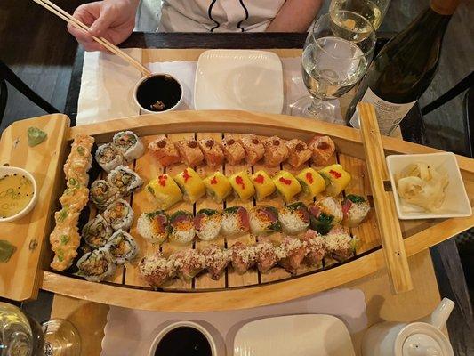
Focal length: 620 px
open gripper how much for the wine glass near (333, 61)? Around 9.7 cm.
open gripper how much for the white ceramic bowl near (452, 190)? Around 10.2 cm.
open gripper how much for the small sauce dish near (157, 93)? Around 7.6 cm.
Which one's further back, the small sauce dish near (157, 93) or the white ceramic bowl near (452, 190)? The small sauce dish.
Looking at this picture, how long is the white square plate near (239, 81)? Around 14.2 cm.
For this image, determine the depth of the wine glass near (333, 61). Around 92.6 cm.
